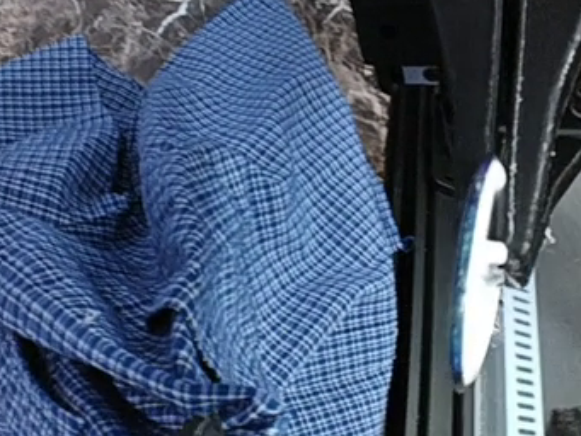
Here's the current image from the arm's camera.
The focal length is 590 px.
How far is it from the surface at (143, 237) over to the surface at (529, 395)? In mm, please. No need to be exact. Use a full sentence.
A string stretched from the surface at (143, 237) to the surface at (529, 395) would measure 321 mm.
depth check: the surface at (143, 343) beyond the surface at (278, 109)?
Nope
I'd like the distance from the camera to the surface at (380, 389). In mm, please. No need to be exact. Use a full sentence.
The camera is separated from the surface at (380, 389) by 338 mm.
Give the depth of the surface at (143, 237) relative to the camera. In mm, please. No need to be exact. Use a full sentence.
From the viewpoint of this photo, the surface at (143, 237) is 323 mm away.
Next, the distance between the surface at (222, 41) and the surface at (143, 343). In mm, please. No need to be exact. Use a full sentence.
The surface at (222, 41) and the surface at (143, 343) are 260 mm apart.
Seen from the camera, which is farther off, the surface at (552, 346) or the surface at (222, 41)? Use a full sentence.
Comparing the surface at (552, 346) with the surface at (222, 41), the object at greater depth is the surface at (552, 346).
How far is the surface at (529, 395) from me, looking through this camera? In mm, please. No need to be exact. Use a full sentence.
Measured from the camera, the surface at (529, 395) is 431 mm away.
